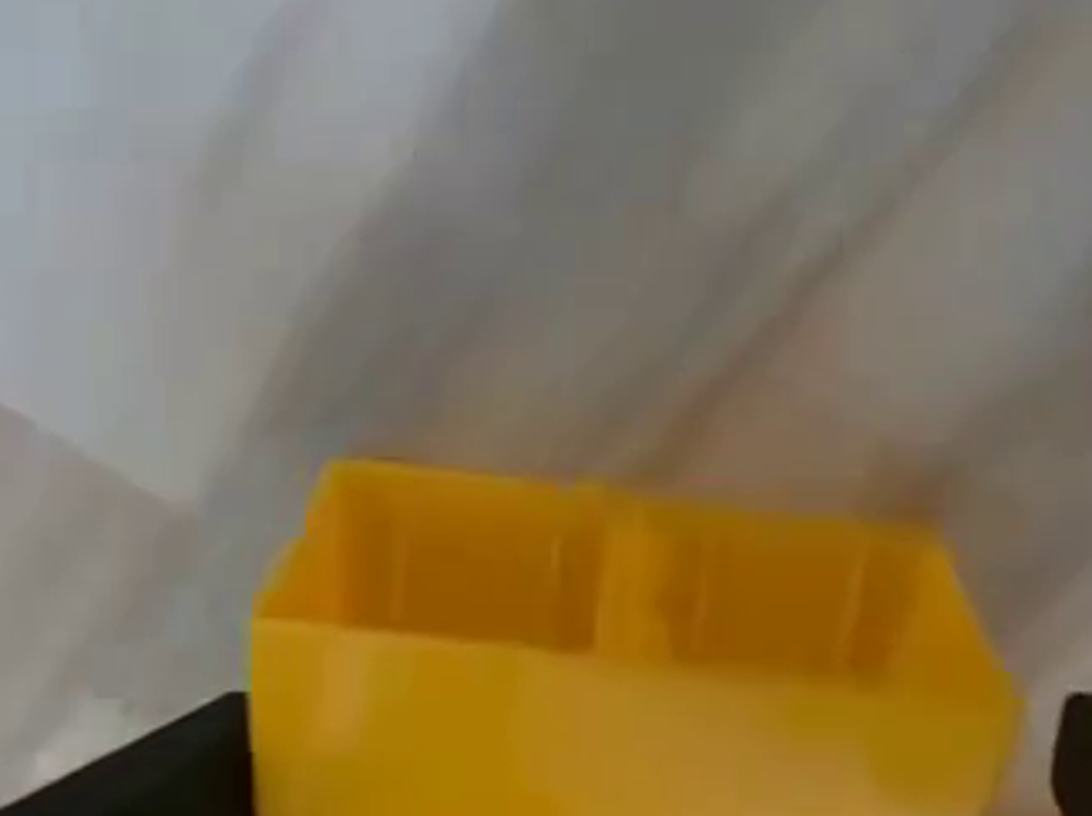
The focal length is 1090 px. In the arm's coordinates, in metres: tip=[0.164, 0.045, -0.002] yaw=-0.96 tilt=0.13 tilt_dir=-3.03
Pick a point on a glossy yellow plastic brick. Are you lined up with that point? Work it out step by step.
Glossy yellow plastic brick: at (636, 713)
Spot straight below the gripper: (681, 750)
Gap right in the image ≈ -0.005 m
Gap up in the image ≈ 0.016 m
Image right, in the arm's axes = (cos(yaw), sin(yaw)) = (cos(-0.96), sin(-0.96)) = (0.574, -0.819)
Image up, in the arm's axes = (-sin(yaw), cos(yaw)) = (0.819, 0.574)
Move = gap right * image right + gap up * image up = -0.005 * (0.574, -0.819) + 0.016 * (0.819, 0.574) = (0.010, 0.013) m
Target = tip + move = (0.164, 0.045) + (0.010, 0.013) = (0.174, 0.058) m
Length of the move = sqrt(0.010^2 + 0.013^2) = 0.016 m
Lined up (within 0.02 m)? 0.016 < 0.02, so yes
